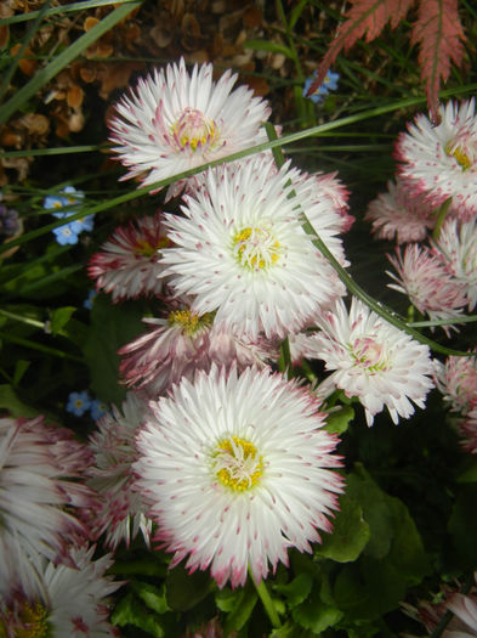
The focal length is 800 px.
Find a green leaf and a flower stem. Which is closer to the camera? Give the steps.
Green leaf: at (108, 344), depth ≈ 22.8 cm
Flower stem: at (266, 602), depth ≈ 18.1 cm
Compare the depths: 18.1 < 22.8
Closer to the camera: flower stem
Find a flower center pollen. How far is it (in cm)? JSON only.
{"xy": [237, 463], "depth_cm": 17.2}
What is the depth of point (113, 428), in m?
0.194
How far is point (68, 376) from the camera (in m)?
0.268
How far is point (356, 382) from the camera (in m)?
0.185
